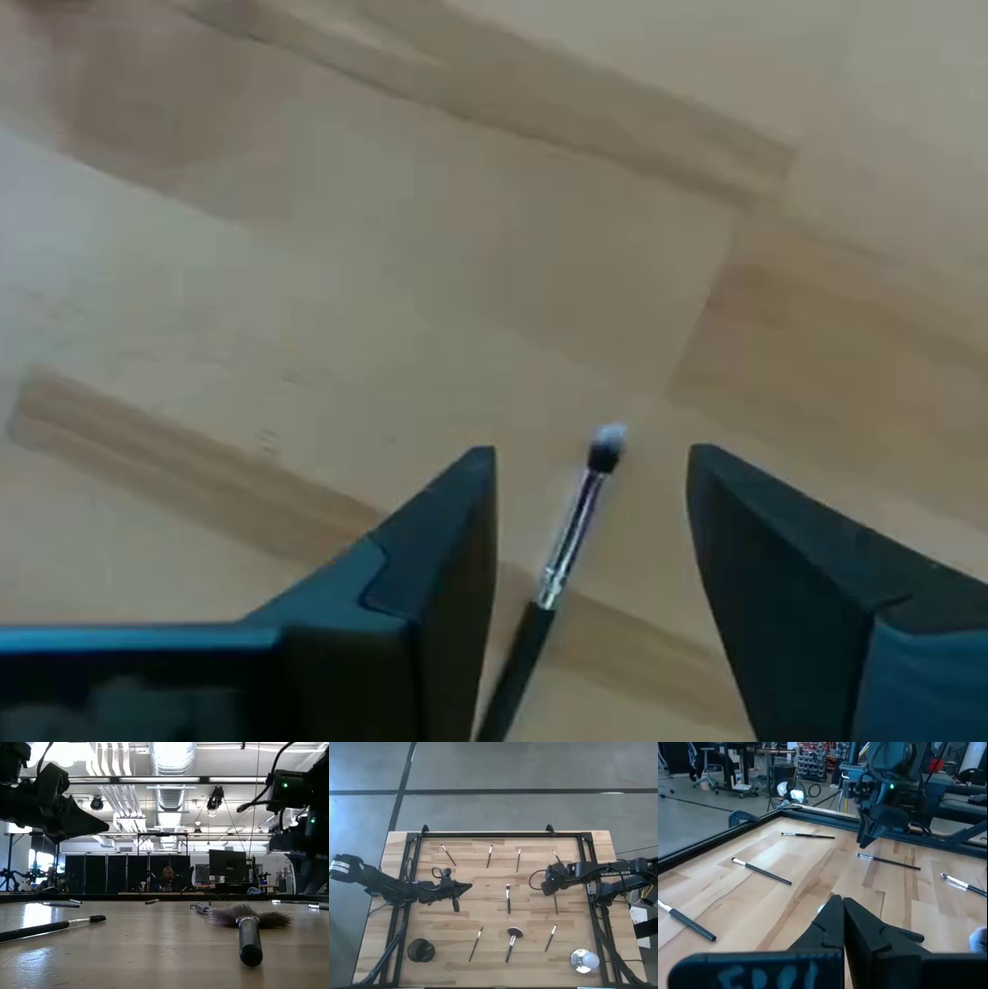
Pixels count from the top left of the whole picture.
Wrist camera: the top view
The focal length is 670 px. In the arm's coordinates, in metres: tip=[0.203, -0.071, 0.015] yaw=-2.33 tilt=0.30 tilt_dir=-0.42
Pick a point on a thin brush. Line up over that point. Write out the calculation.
Thin brush: at (573, 530)
Going straight down, the gripper lands at: (607, 441)
Error right in the image ≈ -0.008 m
Error up in the image ≈ -0.020 m
Image right, in the arm's axes = (cos(yaw), sin(yaw)) = (cos(-2.33), sin(-2.33)) = (-0.688, -0.725)
Image up, in the arm's axes = (-sin(yaw), cos(yaw)) = (0.725, -0.688)
Move = error right · image right + error up · image up = -0.008 · (-0.688, -0.725) + (-0.020) · (0.725, -0.688) = (-0.009, 0.020) m
Target = tip + move = (0.203, -0.071) + (-0.009, 0.020) = (0.194, -0.051) m
Length of the move = √((-0.009)² + 0.020²) = 0.022 m
Lined up already (within 0.02 m)? 0.022 ≥ 0.02, so no
